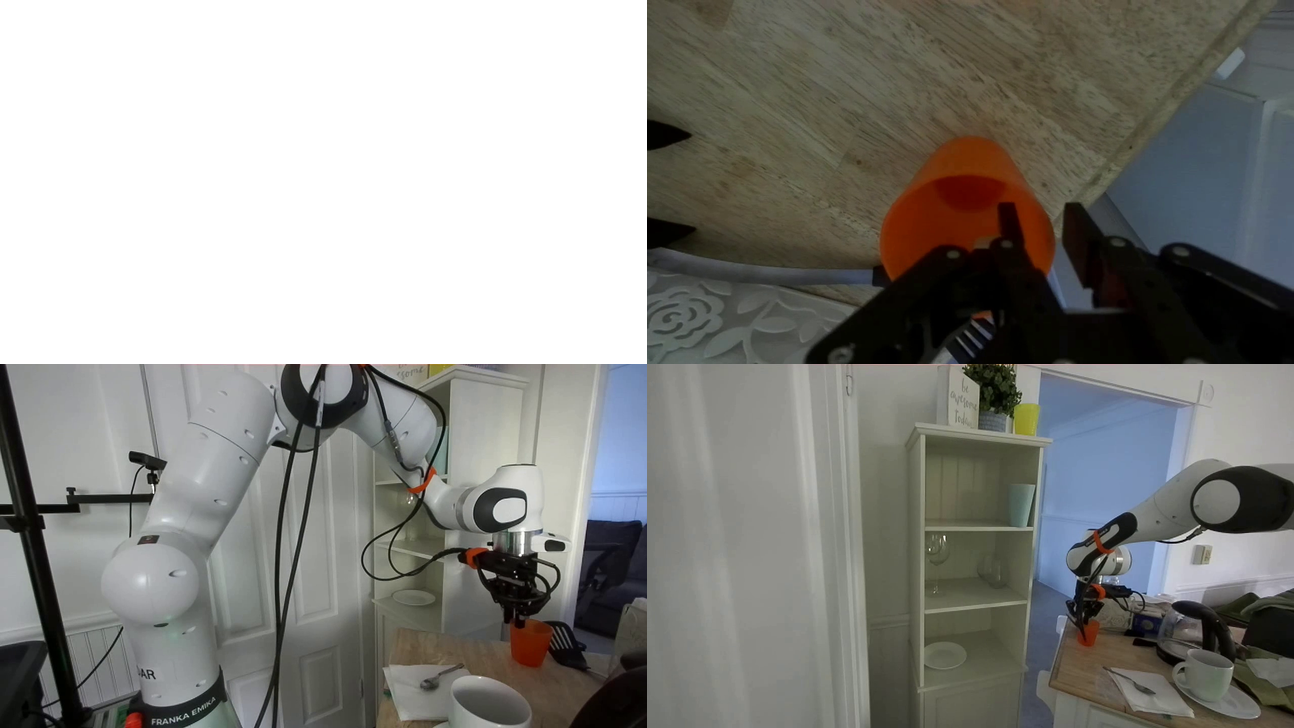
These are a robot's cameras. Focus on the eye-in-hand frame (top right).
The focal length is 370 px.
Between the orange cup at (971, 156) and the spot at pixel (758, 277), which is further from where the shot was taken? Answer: the spot at pixel (758, 277)
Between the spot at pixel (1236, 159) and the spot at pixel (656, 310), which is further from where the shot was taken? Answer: the spot at pixel (1236, 159)
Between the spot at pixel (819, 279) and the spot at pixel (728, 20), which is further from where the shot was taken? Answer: the spot at pixel (819, 279)
